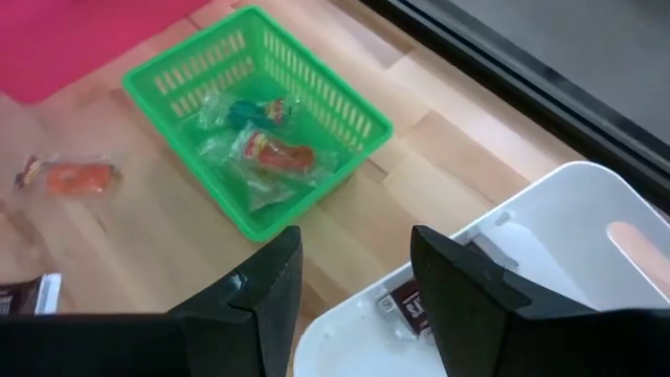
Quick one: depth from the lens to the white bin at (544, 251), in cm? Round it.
24 centimeters.

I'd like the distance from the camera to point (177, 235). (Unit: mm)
241 millimeters.

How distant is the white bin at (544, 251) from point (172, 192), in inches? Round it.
11 inches.

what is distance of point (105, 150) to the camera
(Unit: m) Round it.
0.27 meters.

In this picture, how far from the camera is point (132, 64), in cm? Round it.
30 centimeters.

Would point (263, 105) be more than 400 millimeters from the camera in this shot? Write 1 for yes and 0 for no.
0

